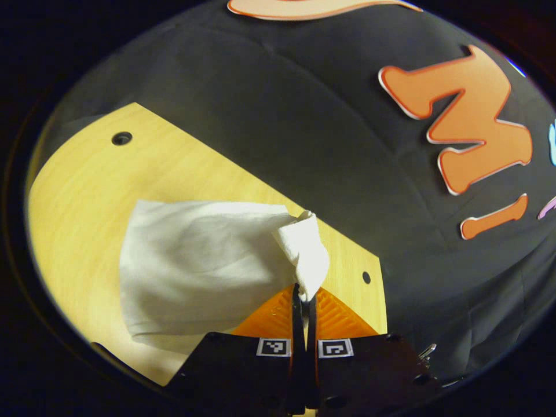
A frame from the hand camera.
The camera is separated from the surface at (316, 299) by 11 centimetres.
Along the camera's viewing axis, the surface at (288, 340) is 6 centimetres out.
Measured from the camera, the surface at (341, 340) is 6 centimetres away.
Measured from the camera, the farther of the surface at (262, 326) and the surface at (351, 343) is the surface at (262, 326).
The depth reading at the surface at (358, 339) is 6 centimetres.
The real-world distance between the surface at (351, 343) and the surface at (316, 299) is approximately 6 centimetres.
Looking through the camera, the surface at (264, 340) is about 6 centimetres away.
